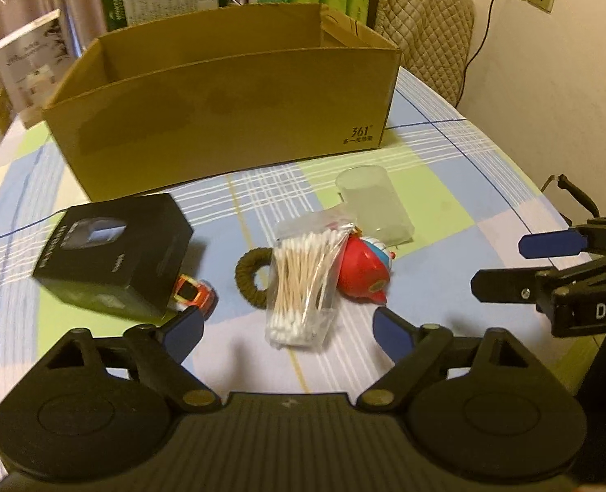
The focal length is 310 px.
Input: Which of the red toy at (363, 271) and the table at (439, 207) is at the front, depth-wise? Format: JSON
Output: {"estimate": "red toy"}
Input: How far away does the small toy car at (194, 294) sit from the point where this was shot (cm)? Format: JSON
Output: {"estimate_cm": 20.5}
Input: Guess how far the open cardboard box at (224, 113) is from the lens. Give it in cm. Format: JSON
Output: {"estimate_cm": 23.8}
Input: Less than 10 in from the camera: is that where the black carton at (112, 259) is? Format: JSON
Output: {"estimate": true}
